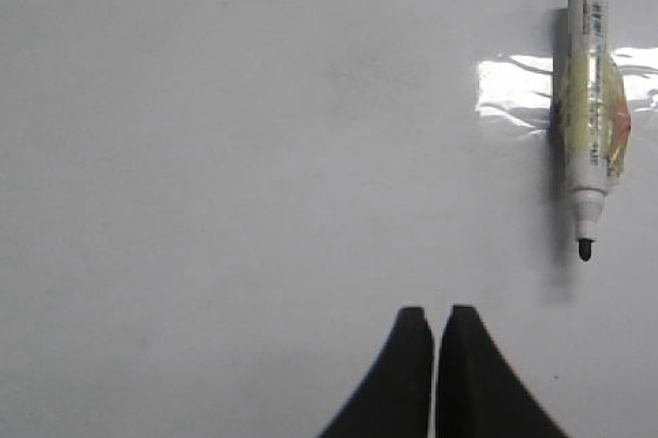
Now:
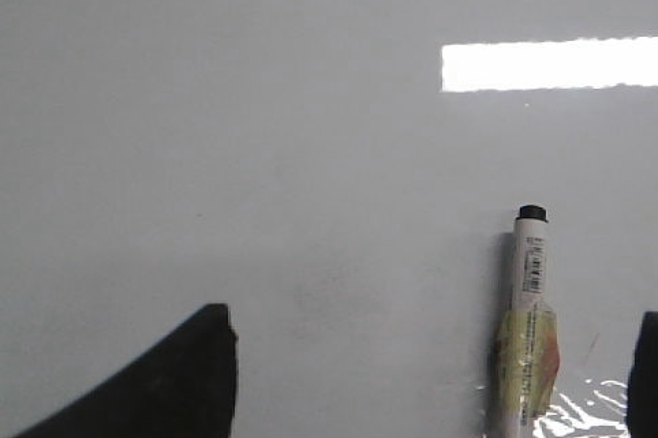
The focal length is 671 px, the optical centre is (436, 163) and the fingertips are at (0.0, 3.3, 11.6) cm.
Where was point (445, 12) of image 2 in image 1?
out of view
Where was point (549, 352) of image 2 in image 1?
[618, 104]
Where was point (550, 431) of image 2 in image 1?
[626, 201]
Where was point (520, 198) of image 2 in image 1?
out of view
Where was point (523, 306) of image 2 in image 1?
[585, 48]
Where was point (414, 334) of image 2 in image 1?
[463, 107]
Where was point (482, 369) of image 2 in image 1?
[542, 140]
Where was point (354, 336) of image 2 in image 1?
[397, 111]
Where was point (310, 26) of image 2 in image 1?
out of view
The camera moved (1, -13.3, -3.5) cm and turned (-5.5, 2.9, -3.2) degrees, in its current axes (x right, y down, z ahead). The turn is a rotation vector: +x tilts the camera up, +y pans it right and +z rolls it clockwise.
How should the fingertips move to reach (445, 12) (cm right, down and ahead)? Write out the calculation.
In image 1: out of view, so can't triangulate
Depth ≈ 36.0 cm
Right of the camera = (x − centre x) × depth / focal length = (445 − 436) × 36.0 / 671 = 0.5 cm
Down from the camera = (y − centre y) × depth / focal length = (12 − 163) × 36.0 / 671 = -8.1 cm
Offset = (right, down, depth) − fingertips = (0.5, -8.1, 36.0) − (0.0, 3.3, 11.6) = (0.5, -11.4, 24.4) cm
If I closed now, would that point be between the fingertips? no
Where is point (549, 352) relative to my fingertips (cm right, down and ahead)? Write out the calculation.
In image 1: (618, 104)
Lens distortion: small
Corrected for the turn = (618, 104) rotated by (5.5, -2.9, 3.2) degrees = (589, 49)
Disparity in y = 49 − 352 = -303 px
Pixels from centre = 49 − 163 = -114 px
Depth = (focal length × move down − pixels from centre × move ahead) / disparity = (671 × (-13.3) − (-114) × (-3.5)) / (-303) = (-8924.3 − 399) / (-303) = -9323.3 / (-303) = 30.8 cm
Right of the camera = (x − centre x) × depth / focal length = (549 − 436) × 30.8 / 671 = 5.2 cm
Down from the camera = (y − centre y) × depth / focal length = (352 − 163) × 30.8 / 671 = 8.7 cm
Offset = (right, down, depth) − fingertips = (5.2, 8.7, 30.8) − (0.0, 3.3, 11.6) = (5.2, 5.4, 19.2) cm
If I closed now, would that point be between the fingertips? no
